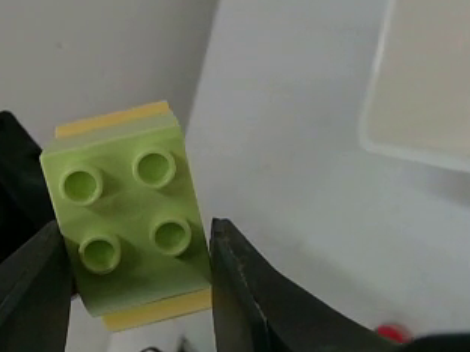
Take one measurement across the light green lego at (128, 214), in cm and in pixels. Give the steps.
True size ≈ 3.0 cm
Edges: (62, 231), (194, 198)
Size in the image = √((194 − 62)² + (231 − 198)²) = 136 px
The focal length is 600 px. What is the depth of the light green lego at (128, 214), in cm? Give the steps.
Depth = focal length × true size ÷ size in the image = 600 × 3.0 ÷ 136 = 13.2 cm
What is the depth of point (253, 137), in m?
0.594
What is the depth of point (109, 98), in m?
0.784
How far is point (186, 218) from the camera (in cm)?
13.5
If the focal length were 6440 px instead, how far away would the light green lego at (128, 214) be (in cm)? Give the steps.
Depth = focal length × true size ÷ size in the image = 6440 × 3.0 ÷ 136 = 142.1 cm
